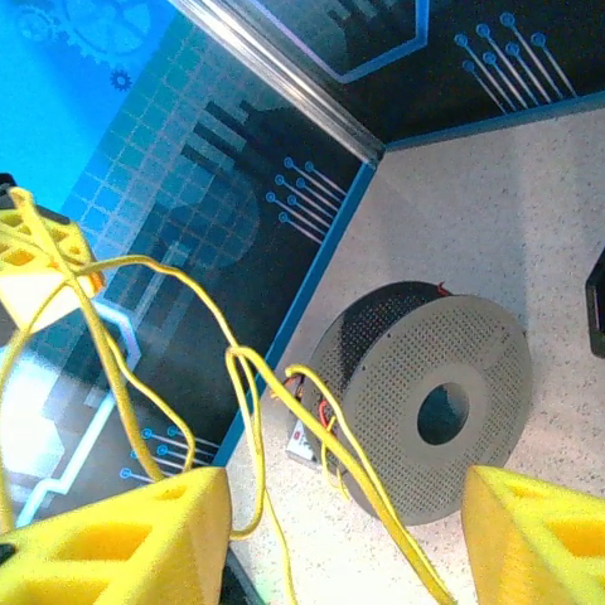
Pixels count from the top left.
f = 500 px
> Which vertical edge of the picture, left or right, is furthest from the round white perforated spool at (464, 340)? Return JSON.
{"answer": "left"}
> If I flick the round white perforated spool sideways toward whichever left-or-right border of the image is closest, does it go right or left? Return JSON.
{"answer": "right"}
